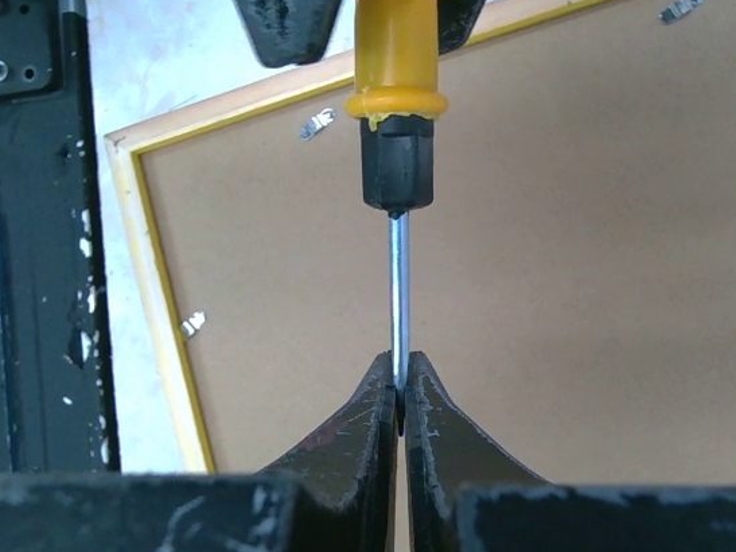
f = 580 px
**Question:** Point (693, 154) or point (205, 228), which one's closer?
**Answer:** point (693, 154)

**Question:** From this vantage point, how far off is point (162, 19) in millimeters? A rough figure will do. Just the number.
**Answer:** 366

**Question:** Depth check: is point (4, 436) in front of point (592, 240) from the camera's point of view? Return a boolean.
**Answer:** False

